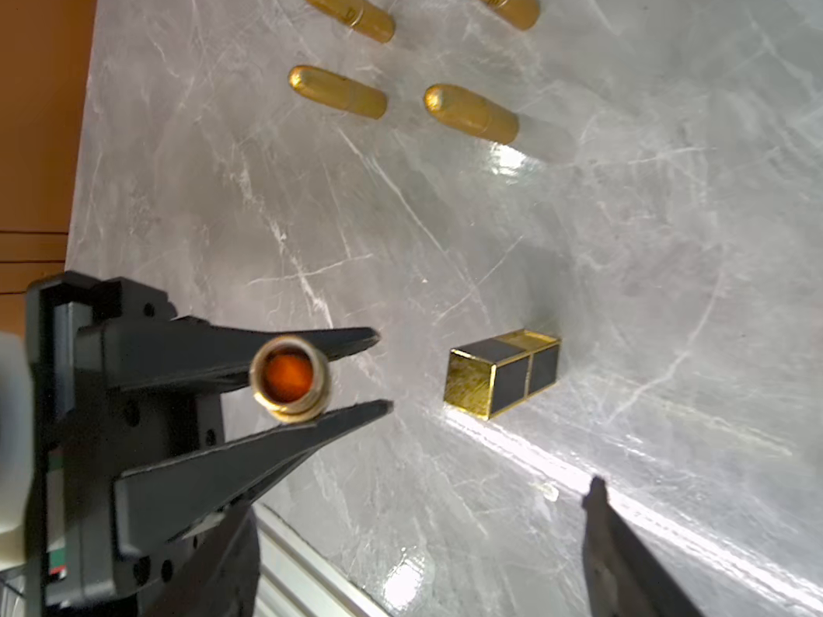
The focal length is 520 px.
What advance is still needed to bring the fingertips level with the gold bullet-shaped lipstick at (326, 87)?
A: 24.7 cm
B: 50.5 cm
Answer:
A
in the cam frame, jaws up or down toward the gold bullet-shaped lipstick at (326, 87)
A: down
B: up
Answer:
B
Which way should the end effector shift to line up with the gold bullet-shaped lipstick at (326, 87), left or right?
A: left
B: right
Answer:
A
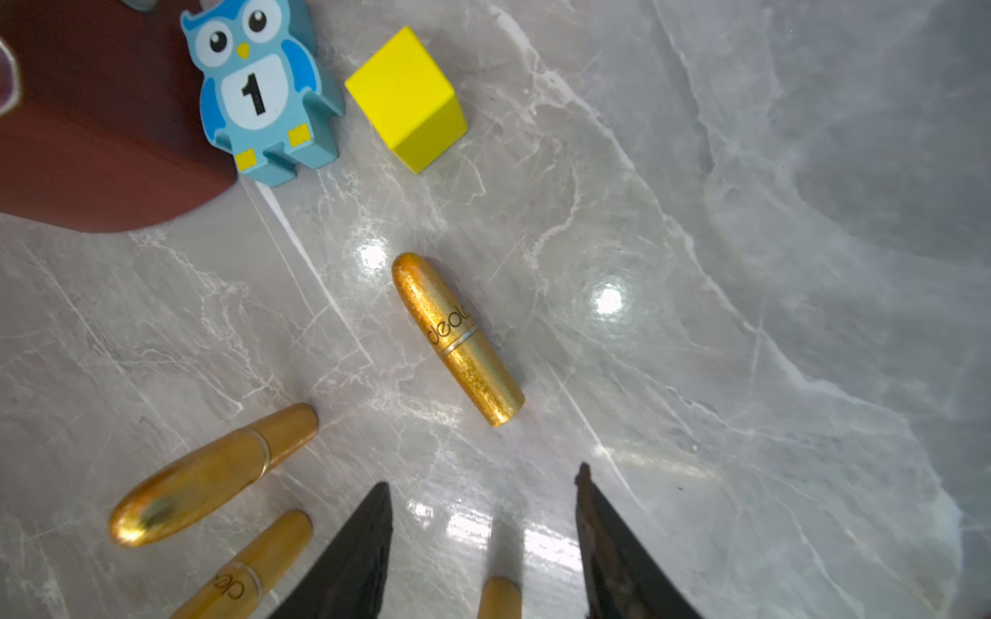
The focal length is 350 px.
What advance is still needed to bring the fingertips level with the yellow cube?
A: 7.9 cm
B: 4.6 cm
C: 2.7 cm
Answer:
A
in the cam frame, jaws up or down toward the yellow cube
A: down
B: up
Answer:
B
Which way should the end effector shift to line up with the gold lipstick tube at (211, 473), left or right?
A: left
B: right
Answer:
A
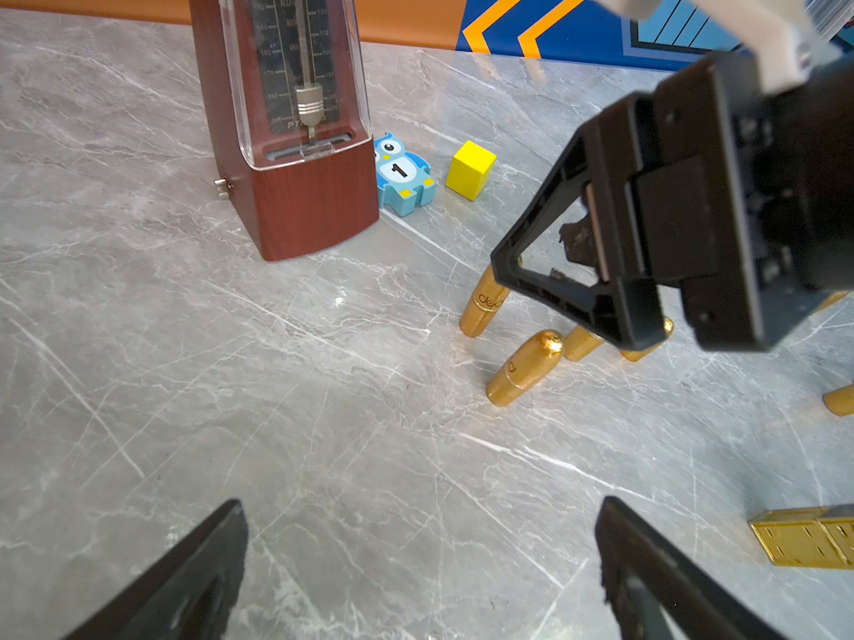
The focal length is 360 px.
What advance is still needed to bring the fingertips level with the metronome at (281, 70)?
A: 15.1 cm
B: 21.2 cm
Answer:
A
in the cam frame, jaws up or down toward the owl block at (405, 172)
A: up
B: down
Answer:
A
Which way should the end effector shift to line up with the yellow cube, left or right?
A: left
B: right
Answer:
B
